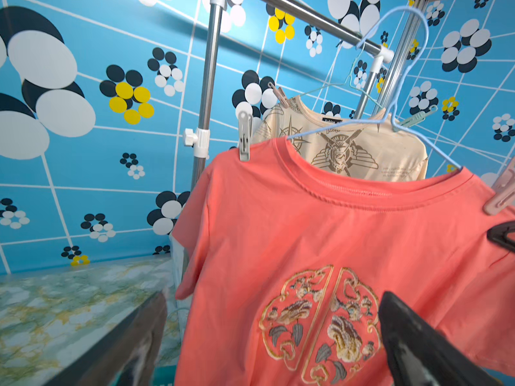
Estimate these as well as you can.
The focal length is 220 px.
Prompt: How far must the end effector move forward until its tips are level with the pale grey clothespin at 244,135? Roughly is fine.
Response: About 21 centimetres

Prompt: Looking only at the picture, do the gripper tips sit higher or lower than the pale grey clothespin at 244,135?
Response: Lower

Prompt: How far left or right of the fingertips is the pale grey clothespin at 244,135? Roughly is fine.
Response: Left 3 centimetres

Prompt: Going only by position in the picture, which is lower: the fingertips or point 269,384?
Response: Point 269,384

